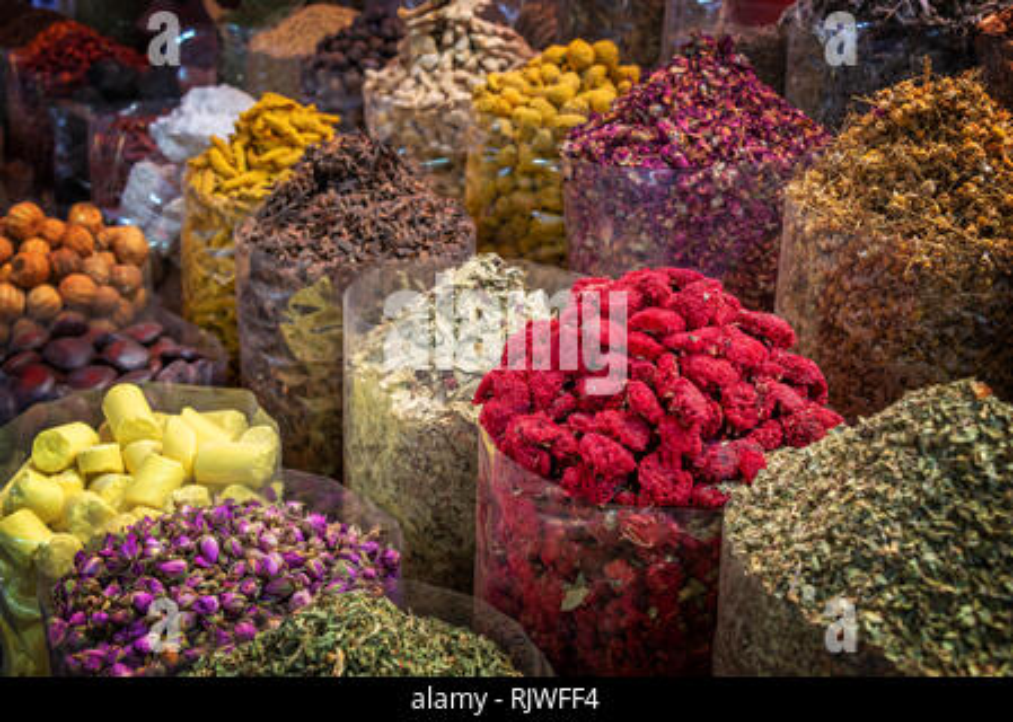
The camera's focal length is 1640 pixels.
Operator: Could you tell me how long the pile of purple rose buds seen at 201,583 is in the real world? Roughly is fine.
Robot: About 0.3 meters
Operator: Estimate the distance that separates the sack of spices seen at 630,463 and the market produce pile seen at 905,247. Roughly is fine.
Robot: About 0.4 meters
Operator: closer one? the plastic bag of spices seen at 432,395 / the pile of purple rose buds seen at 201,583
Robot: The pile of purple rose buds
Operator: Tell me how far into the scene the market produce pile seen at 905,247 sits, measured from the camera. Roughly is fine.
Robot: About 1.6 meters
